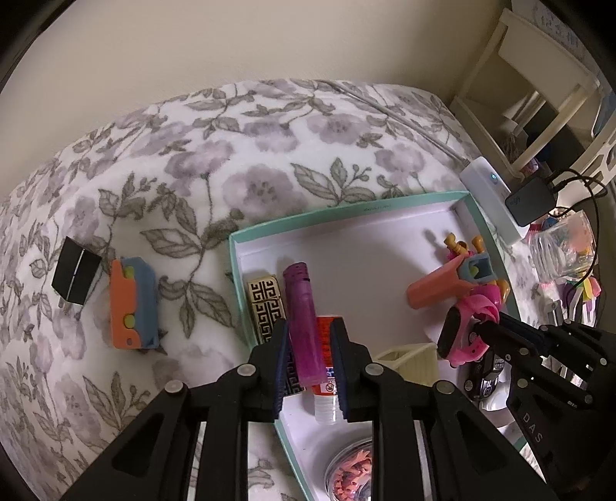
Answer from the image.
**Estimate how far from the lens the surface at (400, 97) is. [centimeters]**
28.8 centimeters

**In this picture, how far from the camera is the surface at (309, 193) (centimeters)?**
20.2 centimeters

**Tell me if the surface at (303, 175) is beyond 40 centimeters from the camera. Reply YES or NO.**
NO

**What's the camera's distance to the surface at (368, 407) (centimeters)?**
6.6 centimeters

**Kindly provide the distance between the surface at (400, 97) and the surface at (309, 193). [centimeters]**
26.6 centimeters

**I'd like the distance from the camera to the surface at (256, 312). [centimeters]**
14.8 centimeters

